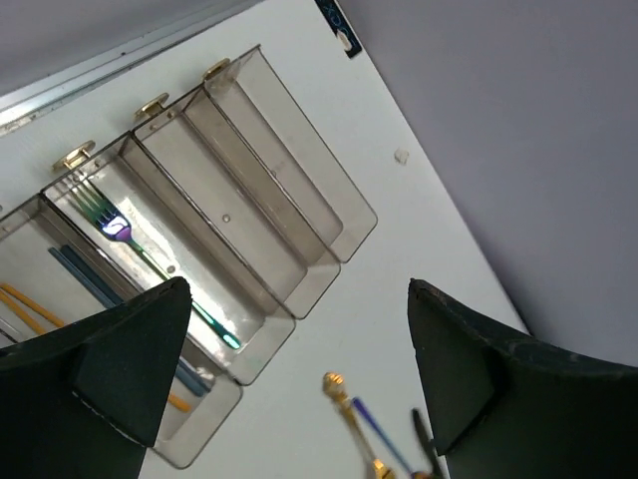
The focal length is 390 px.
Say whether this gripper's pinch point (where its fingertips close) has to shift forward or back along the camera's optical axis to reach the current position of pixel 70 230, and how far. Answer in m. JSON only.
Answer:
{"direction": "forward", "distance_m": 0.176}

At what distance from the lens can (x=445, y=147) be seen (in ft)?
1.927

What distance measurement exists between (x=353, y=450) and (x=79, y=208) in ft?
1.327

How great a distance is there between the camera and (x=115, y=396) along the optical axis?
94mm

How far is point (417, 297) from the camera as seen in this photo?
0.442 ft

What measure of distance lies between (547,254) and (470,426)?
0.615 meters

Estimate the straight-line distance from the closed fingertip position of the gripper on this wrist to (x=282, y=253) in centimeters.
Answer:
29.8

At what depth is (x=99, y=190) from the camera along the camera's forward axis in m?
0.342

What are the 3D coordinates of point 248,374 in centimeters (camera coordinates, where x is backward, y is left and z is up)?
(-35.9, 5.8, -12.1)

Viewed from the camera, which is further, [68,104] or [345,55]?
[345,55]

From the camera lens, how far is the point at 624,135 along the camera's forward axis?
436 mm

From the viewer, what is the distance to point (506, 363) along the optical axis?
7.2 centimetres

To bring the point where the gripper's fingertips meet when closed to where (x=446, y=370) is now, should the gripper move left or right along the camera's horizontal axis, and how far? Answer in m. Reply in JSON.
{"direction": "right", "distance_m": 0.042}

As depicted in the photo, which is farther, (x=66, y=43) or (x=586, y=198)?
(x=586, y=198)

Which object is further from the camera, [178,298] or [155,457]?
[155,457]

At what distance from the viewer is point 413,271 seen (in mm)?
567

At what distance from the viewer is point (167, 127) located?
15.16 inches

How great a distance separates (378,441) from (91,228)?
16.49 inches

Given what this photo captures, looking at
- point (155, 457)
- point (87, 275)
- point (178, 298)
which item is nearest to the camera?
point (178, 298)

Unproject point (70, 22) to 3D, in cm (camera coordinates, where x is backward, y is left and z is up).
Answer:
(-32.1, 20.0, 18.3)

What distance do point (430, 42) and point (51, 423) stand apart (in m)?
0.553

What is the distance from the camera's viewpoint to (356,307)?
0.500 m

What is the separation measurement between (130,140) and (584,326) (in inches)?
28.84

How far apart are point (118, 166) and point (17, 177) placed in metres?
0.076

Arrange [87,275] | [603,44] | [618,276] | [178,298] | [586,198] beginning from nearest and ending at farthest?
[178,298] < [87,275] < [603,44] < [586,198] < [618,276]

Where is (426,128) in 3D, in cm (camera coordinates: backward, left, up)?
(-58.4, -17.2, 17.2)

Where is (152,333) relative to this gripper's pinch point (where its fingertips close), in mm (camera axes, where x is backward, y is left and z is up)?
(35, 42, -10)
